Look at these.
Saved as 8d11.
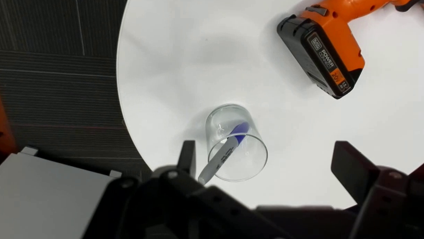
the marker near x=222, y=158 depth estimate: 34.8cm.
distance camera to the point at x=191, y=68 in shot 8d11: 36.1cm.
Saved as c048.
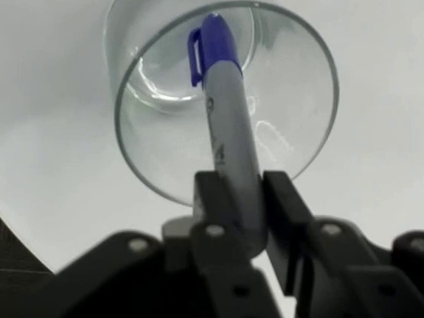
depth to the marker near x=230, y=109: 18.9cm.
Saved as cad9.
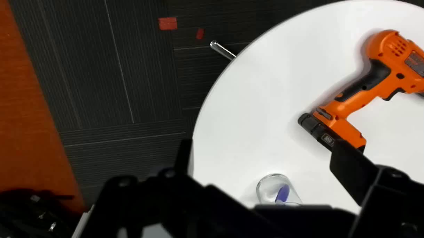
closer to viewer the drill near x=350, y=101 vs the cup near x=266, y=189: The drill.
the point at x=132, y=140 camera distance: 122.9cm.
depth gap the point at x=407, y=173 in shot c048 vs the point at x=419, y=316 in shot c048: 25.6cm.
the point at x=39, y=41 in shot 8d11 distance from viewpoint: 95.4cm.
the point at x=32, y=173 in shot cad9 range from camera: 125.8cm.
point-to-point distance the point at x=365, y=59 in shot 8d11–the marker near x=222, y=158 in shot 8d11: 26.3cm.
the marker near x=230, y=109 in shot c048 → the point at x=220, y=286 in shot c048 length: 9.8cm.
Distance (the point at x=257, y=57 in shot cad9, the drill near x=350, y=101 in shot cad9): 17.1cm.
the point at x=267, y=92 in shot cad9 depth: 45.9cm.
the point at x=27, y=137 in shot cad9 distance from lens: 118.0cm.
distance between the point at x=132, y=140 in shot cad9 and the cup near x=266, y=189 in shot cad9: 85.5cm.
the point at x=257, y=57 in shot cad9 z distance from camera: 43.1cm.
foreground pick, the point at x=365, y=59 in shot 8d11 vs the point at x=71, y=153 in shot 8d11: The point at x=365, y=59 in shot 8d11.
